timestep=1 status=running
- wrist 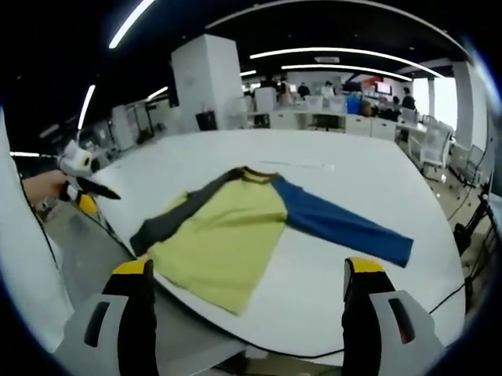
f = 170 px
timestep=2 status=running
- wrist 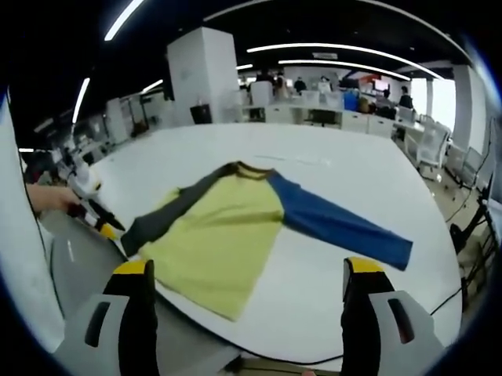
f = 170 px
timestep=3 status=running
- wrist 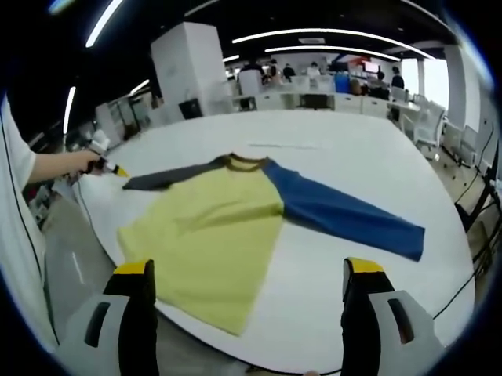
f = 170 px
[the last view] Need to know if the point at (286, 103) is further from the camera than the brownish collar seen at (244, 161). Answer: Yep.
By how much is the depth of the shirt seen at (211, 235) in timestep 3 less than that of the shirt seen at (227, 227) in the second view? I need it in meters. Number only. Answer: 0.05
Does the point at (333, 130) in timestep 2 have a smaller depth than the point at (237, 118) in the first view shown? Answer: Yep.
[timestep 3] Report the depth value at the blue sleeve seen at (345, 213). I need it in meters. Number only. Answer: 0.28
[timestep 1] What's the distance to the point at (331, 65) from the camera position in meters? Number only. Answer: 4.82
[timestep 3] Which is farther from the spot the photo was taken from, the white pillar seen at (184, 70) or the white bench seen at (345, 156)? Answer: white pillar
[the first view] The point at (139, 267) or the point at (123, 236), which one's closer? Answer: point at (139, 267)
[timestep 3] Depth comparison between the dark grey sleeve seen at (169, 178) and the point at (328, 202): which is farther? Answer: dark grey sleeve seen at (169, 178)
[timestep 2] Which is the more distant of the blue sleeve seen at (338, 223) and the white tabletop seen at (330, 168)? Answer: white tabletop
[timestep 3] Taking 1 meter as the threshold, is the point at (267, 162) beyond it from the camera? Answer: Nope.
